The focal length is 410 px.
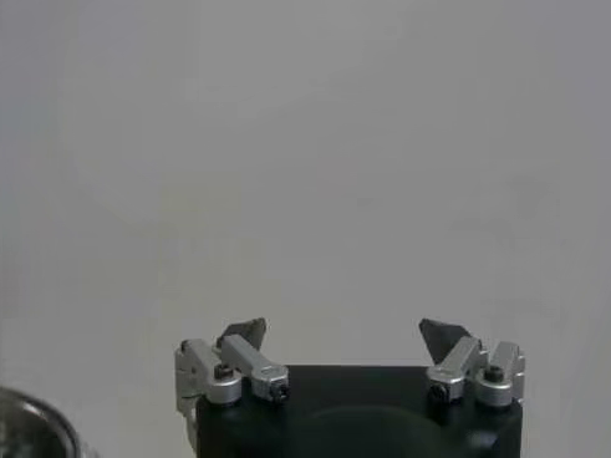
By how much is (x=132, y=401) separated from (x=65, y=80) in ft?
1.944

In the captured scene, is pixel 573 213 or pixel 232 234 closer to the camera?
pixel 573 213

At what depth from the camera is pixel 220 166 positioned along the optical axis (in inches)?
22.34

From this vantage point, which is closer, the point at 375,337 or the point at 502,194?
the point at 502,194

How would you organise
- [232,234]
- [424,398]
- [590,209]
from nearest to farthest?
[424,398]
[590,209]
[232,234]

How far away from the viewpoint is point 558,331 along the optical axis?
347 millimetres

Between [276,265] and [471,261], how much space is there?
0.229 metres

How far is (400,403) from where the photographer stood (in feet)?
0.466

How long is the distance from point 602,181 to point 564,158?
37 mm

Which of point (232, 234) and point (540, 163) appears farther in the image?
point (232, 234)

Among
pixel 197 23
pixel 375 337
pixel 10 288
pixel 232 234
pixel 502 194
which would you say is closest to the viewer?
pixel 502 194

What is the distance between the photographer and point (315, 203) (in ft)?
1.593

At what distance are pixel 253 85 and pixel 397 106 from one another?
210mm

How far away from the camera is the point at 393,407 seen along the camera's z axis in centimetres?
14.0

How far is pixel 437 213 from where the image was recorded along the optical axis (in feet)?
1.346

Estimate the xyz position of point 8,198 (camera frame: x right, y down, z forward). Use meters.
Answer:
(-0.601, -0.062, 0.849)

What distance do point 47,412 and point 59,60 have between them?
69.2cm

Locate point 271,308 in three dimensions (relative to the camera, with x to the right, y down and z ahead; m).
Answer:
(-0.041, 0.097, 0.506)

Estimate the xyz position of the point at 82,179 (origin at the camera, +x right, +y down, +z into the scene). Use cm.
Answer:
(-39.0, -8.6, 73.2)

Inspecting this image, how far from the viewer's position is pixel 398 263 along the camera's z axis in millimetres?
427

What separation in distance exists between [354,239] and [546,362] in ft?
0.722

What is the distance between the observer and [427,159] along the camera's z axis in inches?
16.57

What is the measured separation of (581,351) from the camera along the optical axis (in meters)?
0.337
